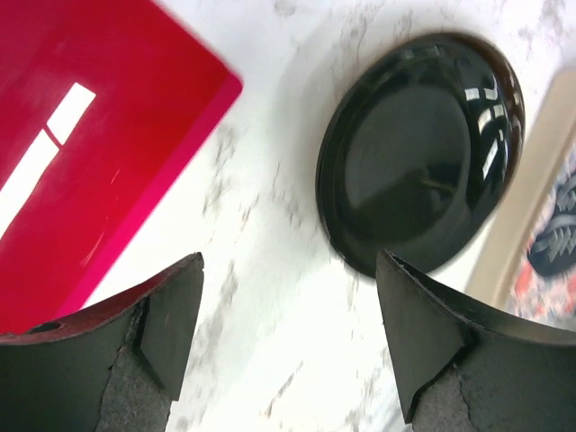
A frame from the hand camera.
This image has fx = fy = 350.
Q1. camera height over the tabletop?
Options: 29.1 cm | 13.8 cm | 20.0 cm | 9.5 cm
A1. 20.0 cm

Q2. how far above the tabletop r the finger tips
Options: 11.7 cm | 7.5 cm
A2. 7.5 cm

